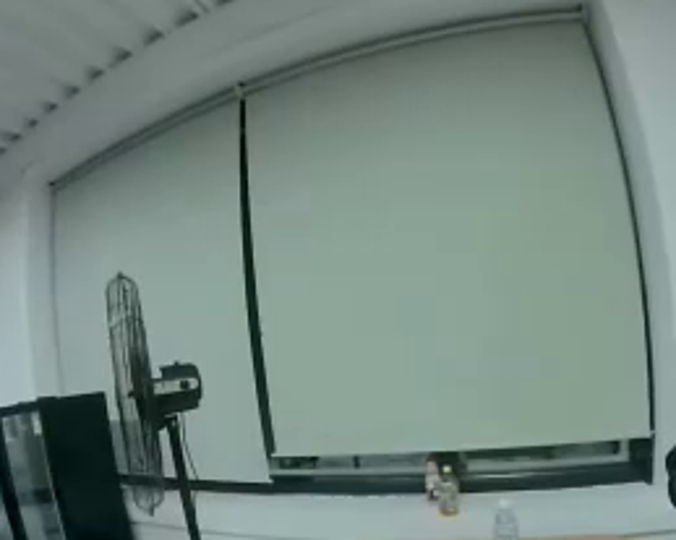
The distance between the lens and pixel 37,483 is 5 feet.
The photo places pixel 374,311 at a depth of 6 feet.
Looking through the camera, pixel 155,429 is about 4 feet away.
